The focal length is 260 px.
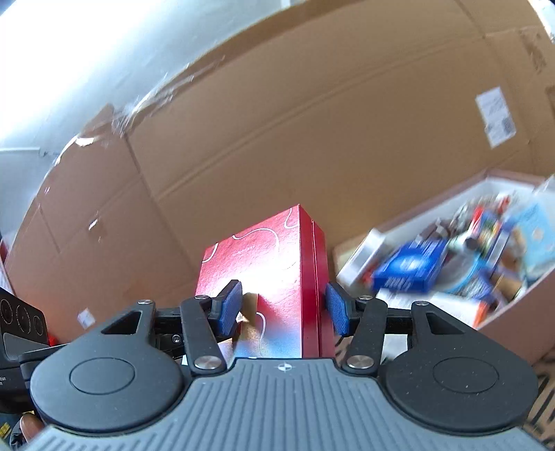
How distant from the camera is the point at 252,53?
315 millimetres

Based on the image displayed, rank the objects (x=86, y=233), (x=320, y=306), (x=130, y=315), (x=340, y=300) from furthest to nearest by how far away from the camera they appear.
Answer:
(x=86, y=233) → (x=320, y=306) → (x=340, y=300) → (x=130, y=315)

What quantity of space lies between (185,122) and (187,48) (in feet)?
4.00

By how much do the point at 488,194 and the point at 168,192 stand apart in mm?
510

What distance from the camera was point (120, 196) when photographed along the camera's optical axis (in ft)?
1.28

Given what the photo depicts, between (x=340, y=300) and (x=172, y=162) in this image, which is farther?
(x=172, y=162)

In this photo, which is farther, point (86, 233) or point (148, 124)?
point (86, 233)

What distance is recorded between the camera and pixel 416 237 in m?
0.34

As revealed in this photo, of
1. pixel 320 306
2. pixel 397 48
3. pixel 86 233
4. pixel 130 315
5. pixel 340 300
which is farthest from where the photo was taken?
pixel 86 233

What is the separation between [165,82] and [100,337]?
412 millimetres

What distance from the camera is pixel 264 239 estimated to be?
160 millimetres

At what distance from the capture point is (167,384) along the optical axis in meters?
0.04

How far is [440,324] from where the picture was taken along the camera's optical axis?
0.07 metres

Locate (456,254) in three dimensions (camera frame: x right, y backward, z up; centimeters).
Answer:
(17.4, -22.1, -2.8)

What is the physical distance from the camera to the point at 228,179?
0.36 metres

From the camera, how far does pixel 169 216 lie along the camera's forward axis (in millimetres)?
389

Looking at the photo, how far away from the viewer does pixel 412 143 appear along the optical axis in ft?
1.06

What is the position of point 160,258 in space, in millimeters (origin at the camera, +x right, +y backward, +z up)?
(-215, -412, -56)

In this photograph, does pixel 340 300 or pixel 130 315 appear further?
pixel 340 300

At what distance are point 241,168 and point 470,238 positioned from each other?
0.987 ft

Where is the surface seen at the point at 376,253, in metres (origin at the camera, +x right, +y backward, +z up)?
(0.096, -0.261, -0.029)

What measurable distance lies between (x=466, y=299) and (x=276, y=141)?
0.30 m

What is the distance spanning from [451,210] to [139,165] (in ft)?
1.63
